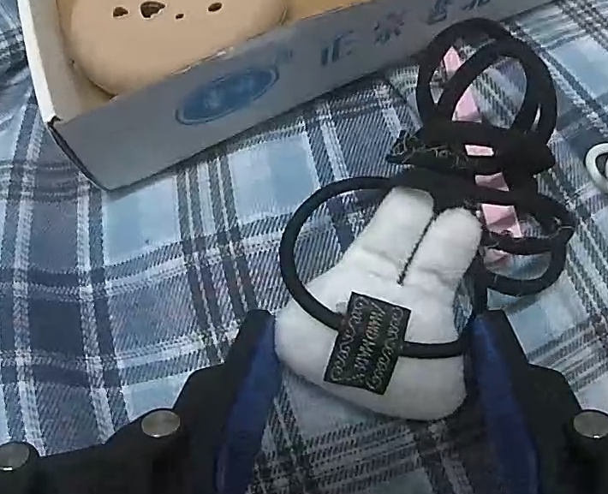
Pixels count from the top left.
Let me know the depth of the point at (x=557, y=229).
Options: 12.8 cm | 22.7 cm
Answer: 12.8 cm
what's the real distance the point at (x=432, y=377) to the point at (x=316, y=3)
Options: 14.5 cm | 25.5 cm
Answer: 14.5 cm
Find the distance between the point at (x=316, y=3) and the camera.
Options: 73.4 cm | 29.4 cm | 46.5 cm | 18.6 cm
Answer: 18.6 cm
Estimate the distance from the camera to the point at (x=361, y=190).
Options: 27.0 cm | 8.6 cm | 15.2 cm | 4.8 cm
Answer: 15.2 cm
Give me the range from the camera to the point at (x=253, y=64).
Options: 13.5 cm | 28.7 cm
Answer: 13.5 cm
